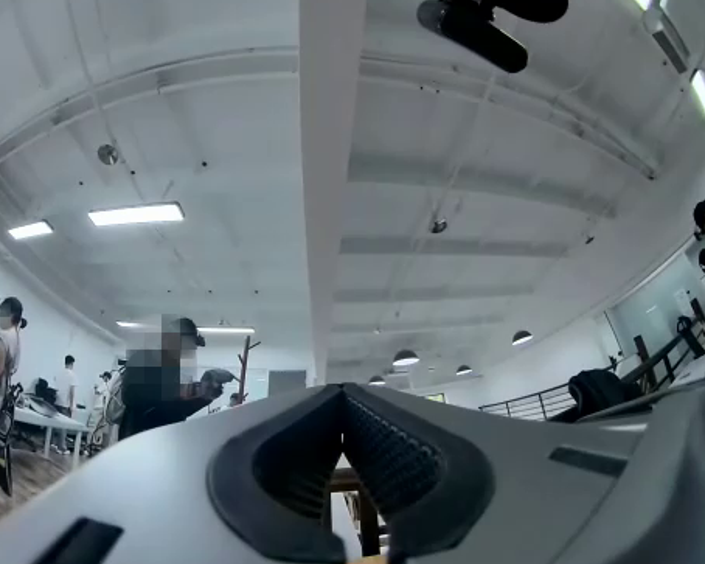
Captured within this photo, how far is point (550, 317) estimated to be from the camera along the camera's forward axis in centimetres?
554.5

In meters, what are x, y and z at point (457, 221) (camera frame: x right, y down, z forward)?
(1.707, -0.974, 3.582)

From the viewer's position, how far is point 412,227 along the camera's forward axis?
363.9 cm

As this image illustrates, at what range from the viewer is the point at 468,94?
1716mm

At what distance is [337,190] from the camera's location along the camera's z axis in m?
1.12

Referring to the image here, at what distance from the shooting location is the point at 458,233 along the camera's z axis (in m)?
3.84

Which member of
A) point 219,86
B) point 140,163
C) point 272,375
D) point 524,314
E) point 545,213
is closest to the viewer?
point 219,86

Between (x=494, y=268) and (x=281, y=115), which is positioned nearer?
(x=281, y=115)

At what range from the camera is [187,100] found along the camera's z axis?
5.321 feet

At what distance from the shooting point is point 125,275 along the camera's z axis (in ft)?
12.28

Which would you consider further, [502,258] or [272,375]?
[272,375]

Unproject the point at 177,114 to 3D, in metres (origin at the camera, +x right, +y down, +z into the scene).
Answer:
(-1.773, -1.718, 1.714)

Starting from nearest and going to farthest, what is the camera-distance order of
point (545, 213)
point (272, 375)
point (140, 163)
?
point (140, 163)
point (545, 213)
point (272, 375)

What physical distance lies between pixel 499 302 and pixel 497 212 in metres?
3.54

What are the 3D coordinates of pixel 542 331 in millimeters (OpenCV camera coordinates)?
(5534, 1474, 5773)

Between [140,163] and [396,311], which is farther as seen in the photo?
[396,311]

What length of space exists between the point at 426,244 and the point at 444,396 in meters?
6.19

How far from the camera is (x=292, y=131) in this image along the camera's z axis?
7.094 ft

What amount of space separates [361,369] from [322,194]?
7.62 meters

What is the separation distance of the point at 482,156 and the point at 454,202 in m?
0.77

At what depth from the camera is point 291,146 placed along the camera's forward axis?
2317 millimetres

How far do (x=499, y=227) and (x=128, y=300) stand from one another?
333.56 inches

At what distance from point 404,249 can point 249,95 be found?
308.2cm
